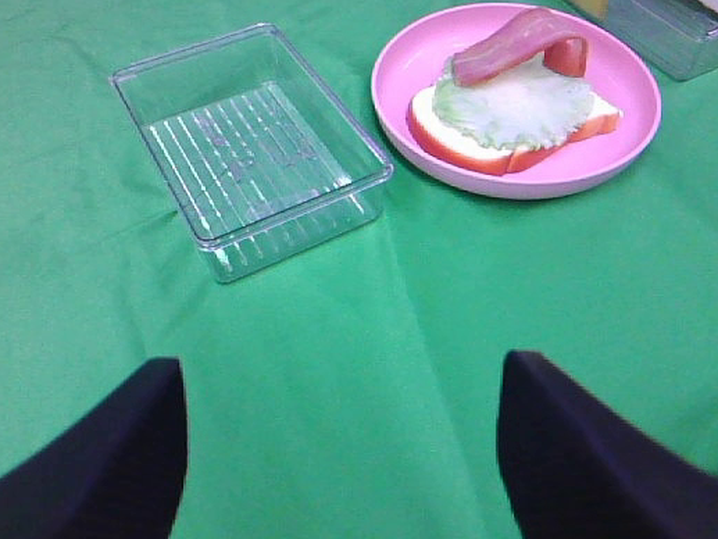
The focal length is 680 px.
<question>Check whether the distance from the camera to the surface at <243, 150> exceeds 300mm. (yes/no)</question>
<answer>yes</answer>
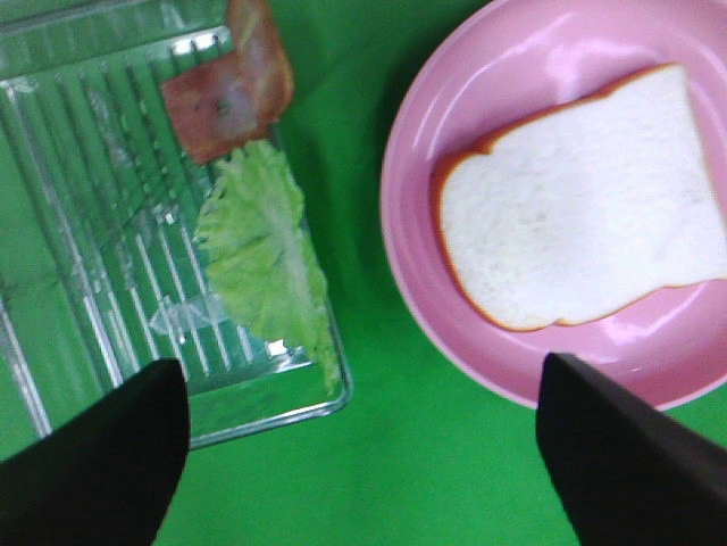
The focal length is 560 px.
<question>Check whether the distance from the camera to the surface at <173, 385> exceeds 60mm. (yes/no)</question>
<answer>yes</answer>
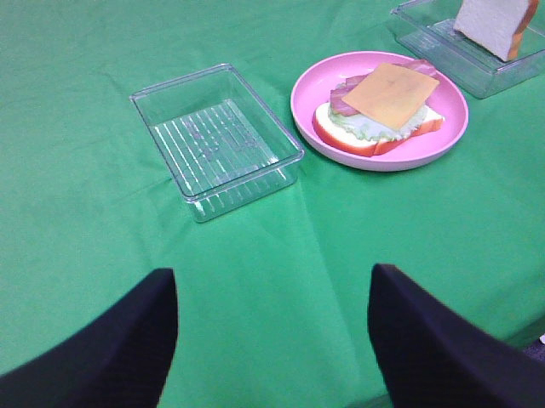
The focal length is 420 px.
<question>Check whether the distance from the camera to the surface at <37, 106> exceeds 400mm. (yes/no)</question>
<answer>yes</answer>
